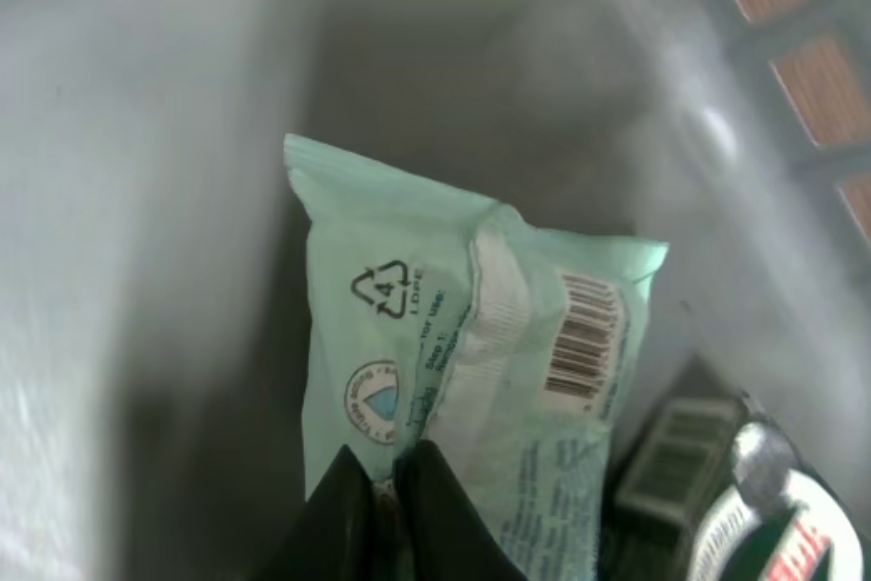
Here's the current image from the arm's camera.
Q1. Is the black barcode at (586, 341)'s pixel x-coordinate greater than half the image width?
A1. Yes

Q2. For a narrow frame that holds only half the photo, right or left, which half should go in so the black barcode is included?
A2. Right

